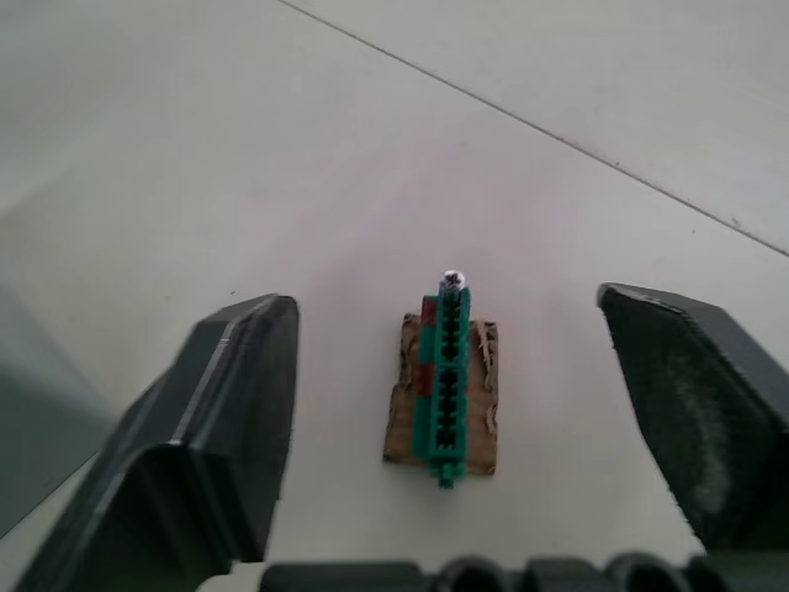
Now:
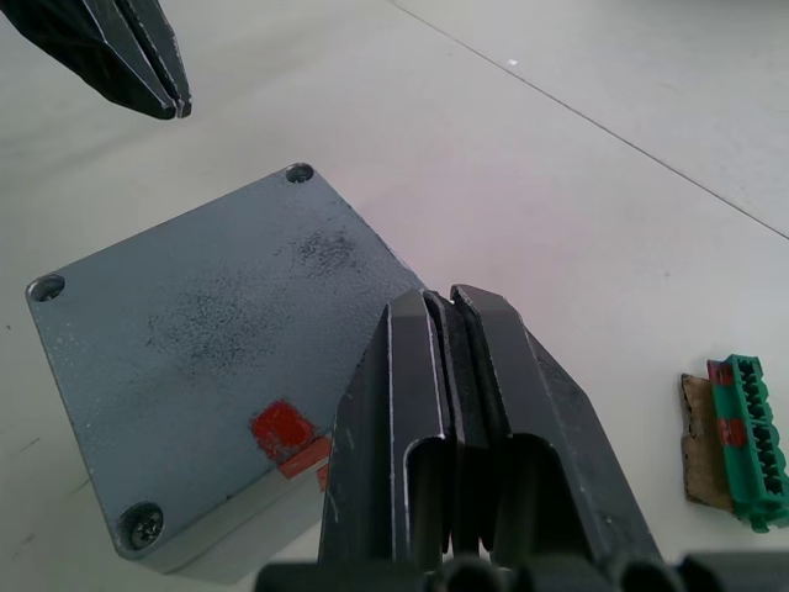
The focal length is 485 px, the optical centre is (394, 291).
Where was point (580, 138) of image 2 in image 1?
[364, 50]
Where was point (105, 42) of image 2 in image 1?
out of view
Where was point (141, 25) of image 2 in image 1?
out of view
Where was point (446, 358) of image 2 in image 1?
on the gripper
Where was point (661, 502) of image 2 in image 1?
hidden
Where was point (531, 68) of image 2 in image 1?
out of view
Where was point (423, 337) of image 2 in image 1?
on the gripper
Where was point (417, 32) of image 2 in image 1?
out of view
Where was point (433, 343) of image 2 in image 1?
on the gripper
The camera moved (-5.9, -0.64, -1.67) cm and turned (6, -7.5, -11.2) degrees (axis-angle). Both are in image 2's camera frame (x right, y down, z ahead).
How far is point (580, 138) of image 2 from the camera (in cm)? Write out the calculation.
In image 1: (364, 50)
Lens distortion: small
With the camera's turn undone = (364, 50) rotated by (-6, 7.5, 11.2) degrees = (468, 114)
Parallax in x = 468 - 580 = -112 px
Pixels from centre = 468 - 394 = 74 px
Depth = (focal length * move right - pixels from centre * move ahead) / parallax = (485 * (-5.9) - 74 * (-1.67)) / (-112) = (-2861.5 - (-123.58)) / (-112) = -2737.92 / (-112) = 24.4 cm
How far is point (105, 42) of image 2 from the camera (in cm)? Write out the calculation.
In image 1: out of view, so can't triangulate
Estimated depth ~ 10.7 cm
